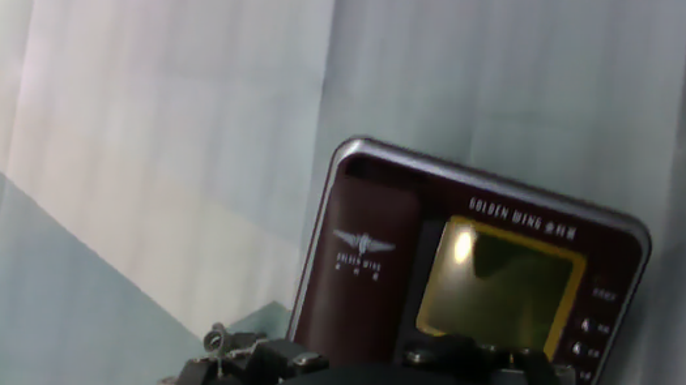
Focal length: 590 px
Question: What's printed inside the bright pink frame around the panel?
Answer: The frame around the panel is yellow, not pink, and I can't see any clear print inside it.

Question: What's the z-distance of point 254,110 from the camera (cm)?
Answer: Roughly 39.1 cm from the viewpoint.

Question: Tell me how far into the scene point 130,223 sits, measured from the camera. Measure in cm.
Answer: About 40.5 cm from the camera.

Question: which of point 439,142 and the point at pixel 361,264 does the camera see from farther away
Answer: Point 439,142, I'd say.

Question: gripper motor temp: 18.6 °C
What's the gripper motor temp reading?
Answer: The gripper motor temp reads 18.6 °C.

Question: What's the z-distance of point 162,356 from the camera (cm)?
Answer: It's 40.2 cm away.

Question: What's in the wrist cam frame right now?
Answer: A dark maroon box-like item with a silver edge, Golden Wing branding and a yellow-framed panel lies on a pale white and blue-green fabric-like surface, with dark gripper parts at the bottom edge.

